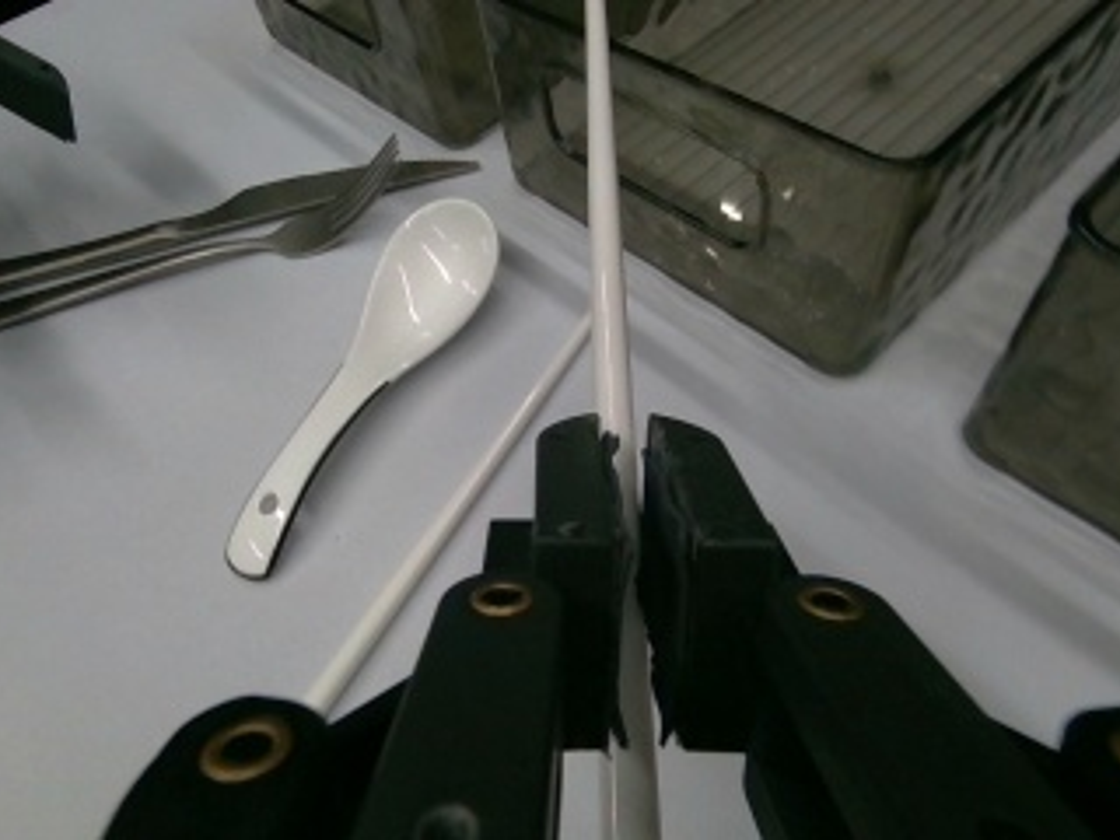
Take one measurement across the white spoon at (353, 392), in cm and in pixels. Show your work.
Actual span ≈ 13.3 cm
Edges: (237, 567), (478, 206)
Span in the image = sqrt((478 - 237)^2 + (567 - 206)^2) = 434 px
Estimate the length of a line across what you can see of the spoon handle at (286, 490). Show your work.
Actual span ≈ 6.7 cm
Edges: (236, 572), (360, 373)
Span in the image = sqrt((360 - 236)^2 + (572 - 373)^2) = 234 px
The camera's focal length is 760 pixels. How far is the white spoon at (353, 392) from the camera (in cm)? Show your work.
Depth = focal length * actual span / span in the image = 760 * 13.3 / 434 = 23.3 cm
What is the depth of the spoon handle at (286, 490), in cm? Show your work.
Depth = focal length * actual span / span in the image = 760 * 6.7 / 234 = 21.8 cm
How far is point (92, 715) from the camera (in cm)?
19.8
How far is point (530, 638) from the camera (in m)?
0.061
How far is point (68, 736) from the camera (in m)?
0.195
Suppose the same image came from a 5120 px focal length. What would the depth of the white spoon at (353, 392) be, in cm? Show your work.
Depth = focal length * actual span / span in the image = 5120 * 13.3 / 434 = 156.9 cm
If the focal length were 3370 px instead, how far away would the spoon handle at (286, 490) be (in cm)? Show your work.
Depth = focal length * actual span / span in the image = 3370 * 6.7 / 234 = 96.5 cm
